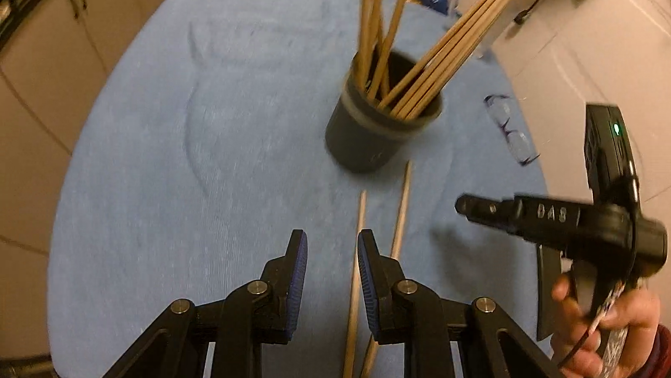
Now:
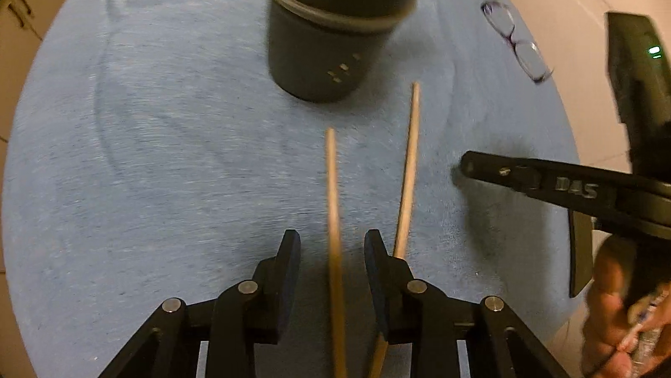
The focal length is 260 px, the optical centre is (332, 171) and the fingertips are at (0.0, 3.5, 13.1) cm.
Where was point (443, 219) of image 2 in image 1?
[426, 266]
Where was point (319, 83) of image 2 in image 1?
[360, 161]
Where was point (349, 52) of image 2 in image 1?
[382, 147]
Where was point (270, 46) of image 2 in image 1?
[332, 130]
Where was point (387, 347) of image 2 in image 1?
[377, 346]
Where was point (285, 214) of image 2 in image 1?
[326, 246]
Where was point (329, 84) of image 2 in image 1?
[366, 162]
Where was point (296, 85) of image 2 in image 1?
[345, 159]
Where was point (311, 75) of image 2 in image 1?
[355, 155]
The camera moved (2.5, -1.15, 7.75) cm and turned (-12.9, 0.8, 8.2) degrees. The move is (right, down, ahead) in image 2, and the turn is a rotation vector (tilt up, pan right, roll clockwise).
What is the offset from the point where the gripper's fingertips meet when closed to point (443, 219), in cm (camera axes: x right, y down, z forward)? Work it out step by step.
Match in image 1: (426, 266)
Lens distortion: too large to triangulate
Estimated depth ≈ 17.0 cm
Right of the camera ≈ 7.9 cm
Down from the camera ≈ 3.4 cm
From the fingertips = (right, down, depth) - fingertips = (7.9, 3.4, 17.0) - (0.0, 3.5, 13.1) = (7.9, -0.1, 3.9) cm
Between the fingers? no
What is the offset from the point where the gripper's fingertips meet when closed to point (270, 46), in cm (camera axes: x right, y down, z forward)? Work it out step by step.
Match in image 1: (332, 130)
Lens distortion: too large to triangulate
Estimated depth ≈ 14.1 cm
Right of the camera ≈ -3.8 cm
Down from the camera ≈ -7.5 cm
From the fingertips = (right, down, depth) - fingertips = (-3.8, -7.5, 14.1) - (0.0, 3.5, 13.1) = (-3.8, -11.0, 1.0) cm
Between the fingers? no
